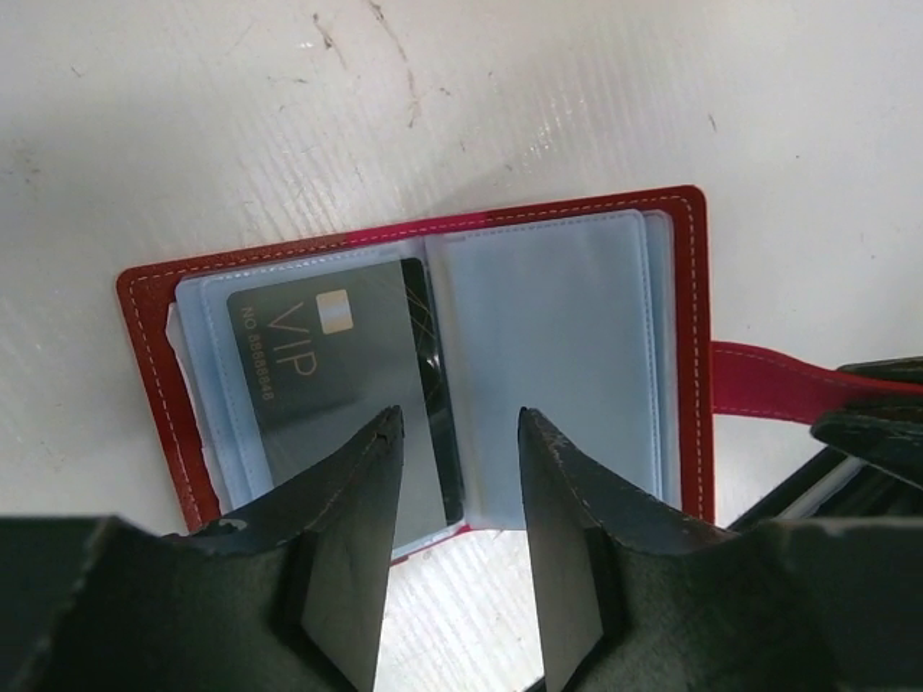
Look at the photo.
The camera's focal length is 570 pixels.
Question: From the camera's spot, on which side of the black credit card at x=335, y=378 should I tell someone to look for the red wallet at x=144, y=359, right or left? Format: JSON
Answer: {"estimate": "left"}

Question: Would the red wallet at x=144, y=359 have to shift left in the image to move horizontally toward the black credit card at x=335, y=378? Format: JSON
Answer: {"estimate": "no"}

